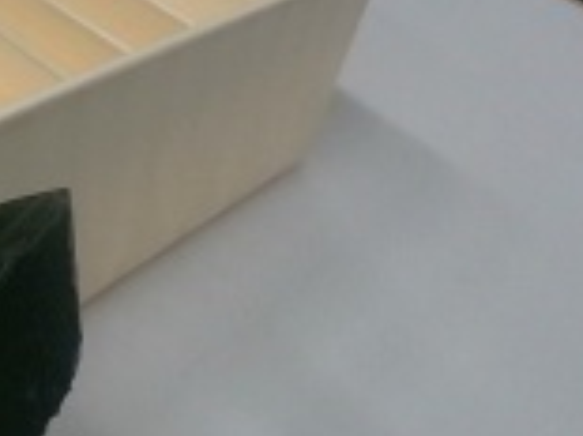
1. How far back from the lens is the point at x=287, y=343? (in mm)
The range from the camera to the point at x=287, y=343 is 250mm.
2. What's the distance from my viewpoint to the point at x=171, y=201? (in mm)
The point at x=171, y=201 is at a depth of 235mm.
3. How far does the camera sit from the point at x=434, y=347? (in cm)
Along the camera's viewing axis, the point at x=434, y=347 is 26.3cm out.
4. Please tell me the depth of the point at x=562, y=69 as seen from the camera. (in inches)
The camera is separated from the point at x=562, y=69 by 16.6in.
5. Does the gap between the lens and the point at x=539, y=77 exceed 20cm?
Yes
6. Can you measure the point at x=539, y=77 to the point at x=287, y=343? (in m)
The real-world distance between the point at x=539, y=77 and the point at x=287, y=343 is approximately 0.231m.
